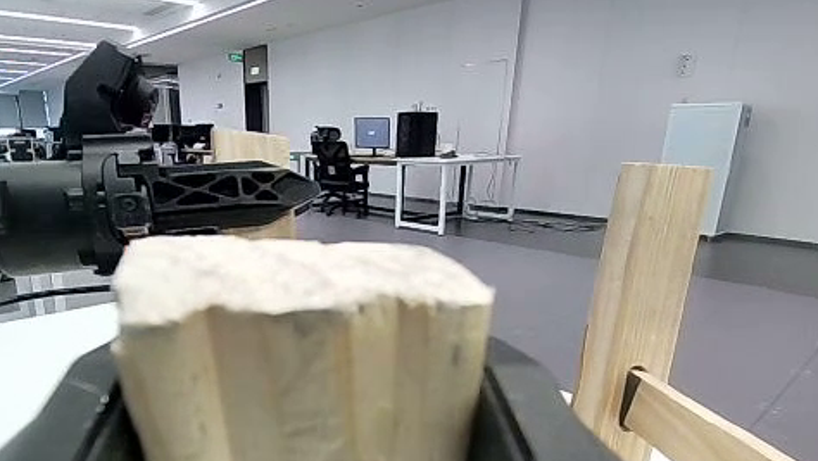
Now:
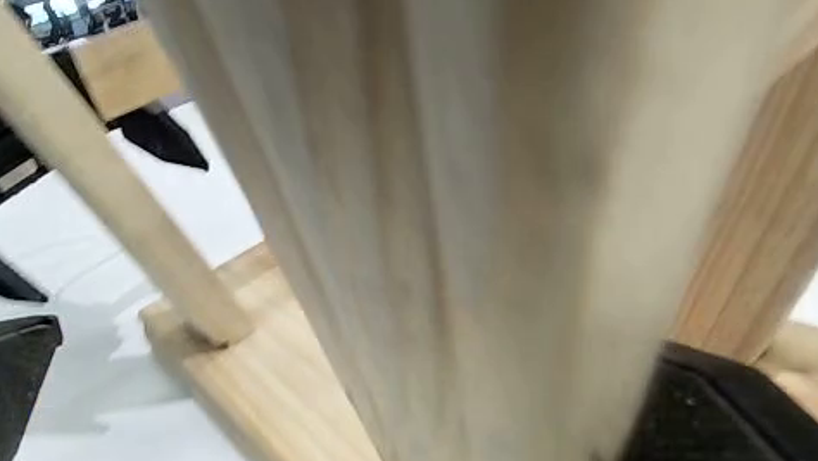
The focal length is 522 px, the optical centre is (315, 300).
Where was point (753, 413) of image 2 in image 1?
on the gripper
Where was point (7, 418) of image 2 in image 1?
on the gripper
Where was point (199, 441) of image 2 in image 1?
out of view
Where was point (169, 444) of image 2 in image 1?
out of view
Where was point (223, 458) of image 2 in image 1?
out of view
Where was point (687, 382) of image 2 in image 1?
on the gripper
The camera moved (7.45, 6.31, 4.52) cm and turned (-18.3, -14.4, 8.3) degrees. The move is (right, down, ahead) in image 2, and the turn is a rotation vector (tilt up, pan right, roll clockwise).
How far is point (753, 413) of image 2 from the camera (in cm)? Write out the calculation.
In image 1: it moves with the camera, so can't triangulate
Depth ≈ 6.0 cm
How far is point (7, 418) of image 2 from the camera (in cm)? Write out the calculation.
In image 1: it moves with the camera, so can't triangulate
Depth ≈ 8.2 cm
